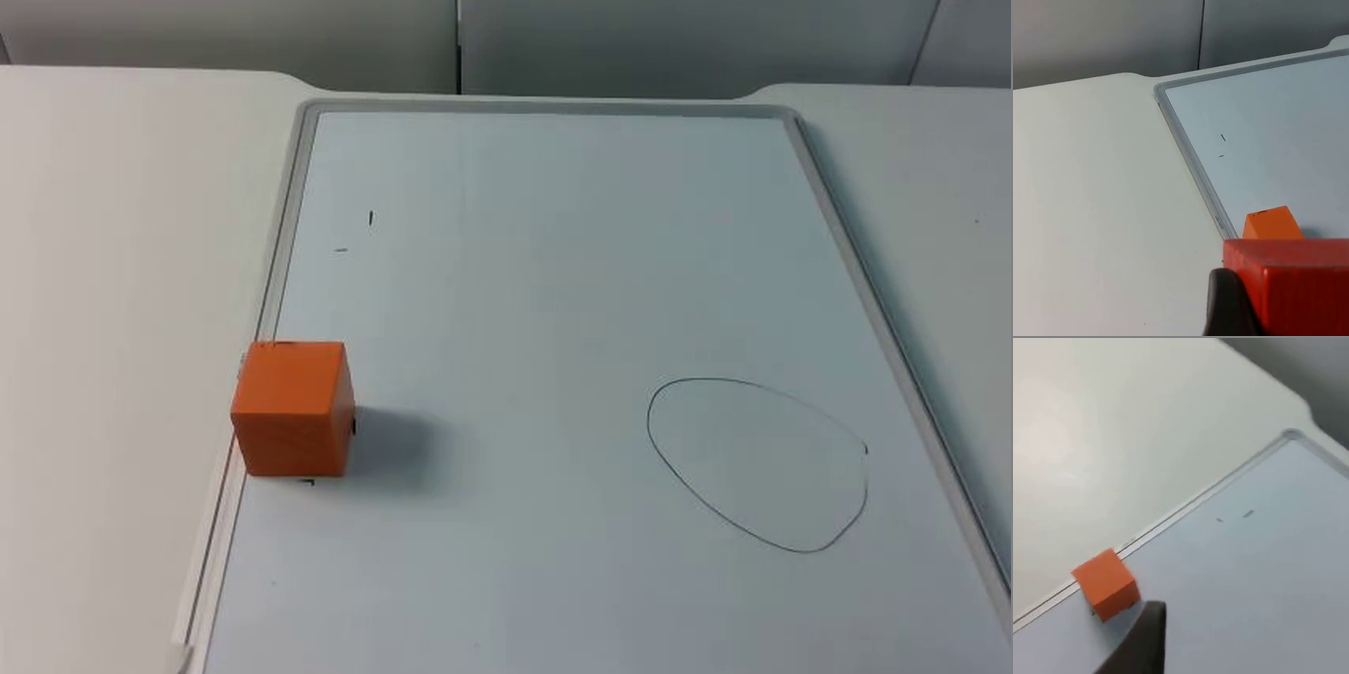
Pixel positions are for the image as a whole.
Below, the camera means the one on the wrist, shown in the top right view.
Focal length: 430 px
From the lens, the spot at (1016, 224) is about 21.4 inches away.
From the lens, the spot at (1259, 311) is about 4.0 inches away.
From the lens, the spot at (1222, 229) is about 21.5 inches away.
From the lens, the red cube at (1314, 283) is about 3.9 inches away.
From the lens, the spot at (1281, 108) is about 28.0 inches away.
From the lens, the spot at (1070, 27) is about 29.3 inches away.
